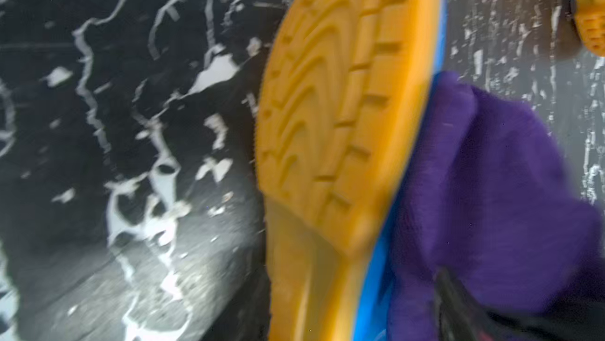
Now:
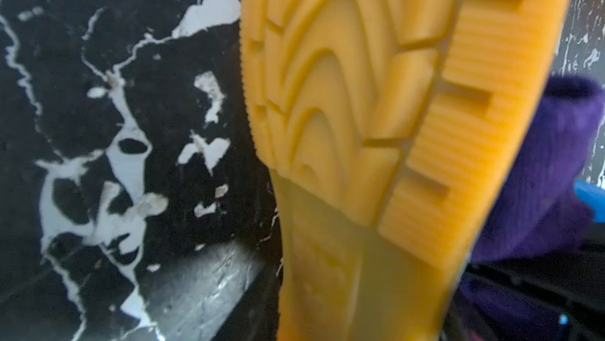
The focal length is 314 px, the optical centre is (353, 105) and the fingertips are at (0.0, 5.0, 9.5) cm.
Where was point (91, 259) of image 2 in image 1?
[139, 250]
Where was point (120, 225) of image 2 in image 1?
[159, 225]
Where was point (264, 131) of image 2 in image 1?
[265, 168]
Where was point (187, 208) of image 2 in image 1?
[204, 211]
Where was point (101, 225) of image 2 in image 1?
[147, 226]
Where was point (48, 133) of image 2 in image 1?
[113, 164]
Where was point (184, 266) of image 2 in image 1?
[203, 253]
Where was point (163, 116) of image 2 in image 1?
[186, 147]
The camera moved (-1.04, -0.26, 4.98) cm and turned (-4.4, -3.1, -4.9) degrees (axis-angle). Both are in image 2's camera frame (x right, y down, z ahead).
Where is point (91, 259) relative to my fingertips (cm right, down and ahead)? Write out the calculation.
Match in image 1: (139, 250)
Lens distortion: small
Corrected for the turn = (139, 250) rotated by (4.4, 3.1, 4.9) degrees = (159, 201)
Disparity in x = 159 - 91 = 68 px
Pixels from centre = 159 - 353 = -194 px
Depth = (focal length × move right - pixels from centre × move ahead) / disparity = (314 × (-1.04) - (-194) × 4.98) / 68 = (-326.56 - (-966.12)) / 68 = 639.56 / 68 = 9.4 cm
Right of the camera ≈ -7.9 cm
Down from the camera ≈ 4.3 cm
From the fingertips = (right, down, depth) - fingertips = (-7.9, 4.3, 9.4) - (0.0, 5.0, 9.5) = (-7.9, -0.7, -0.1) cm
Between the fingers? no
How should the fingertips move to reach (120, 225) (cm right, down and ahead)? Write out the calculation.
Match in image 1: (159, 225)
Lens distortion: small
Corrected for the turn = (159, 225) rotated by (4.4, 3.1, 4.9) degrees = (178, 180)
Disparity in x = 178 - 120 = 58 px
Pixels from centre = 178 - 353 = -175 px
Depth = (focal length × move right - pixels from centre × move ahead) / disparity = (314 × (-1.04) - (-175) × 4.98) / 58 = (-326.56 - (-871.5)) / 58 = 544.94 / 58 = 9.4 cm
Right of the camera ≈ -7.0 cm
Down from the camera ≈ 3.4 cm
From the fingertips = (right, down, depth) - fingertips = (-7.0, 3.4, 9.4) - (0.0, 5.0, 9.5) = (-7.0, -1.6, -0.1) cm
Between the fingers? no
